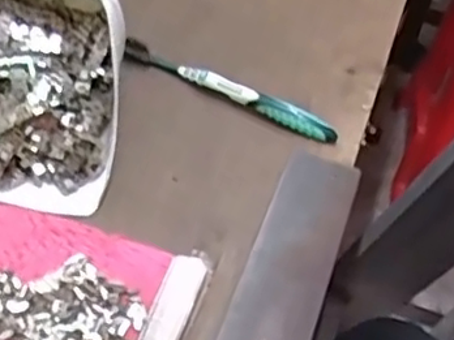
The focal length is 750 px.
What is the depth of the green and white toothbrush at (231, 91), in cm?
57.5
